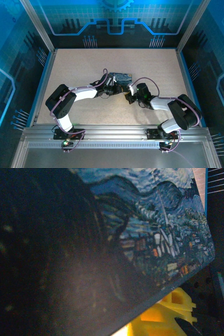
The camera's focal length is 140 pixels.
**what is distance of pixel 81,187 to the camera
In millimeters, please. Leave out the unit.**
46

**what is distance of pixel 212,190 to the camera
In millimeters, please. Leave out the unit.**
492

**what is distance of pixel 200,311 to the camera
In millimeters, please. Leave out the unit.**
114

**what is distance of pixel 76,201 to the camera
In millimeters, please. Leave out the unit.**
45

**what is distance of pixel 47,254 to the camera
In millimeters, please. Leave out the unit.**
39

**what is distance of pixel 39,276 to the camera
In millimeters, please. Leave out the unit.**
37

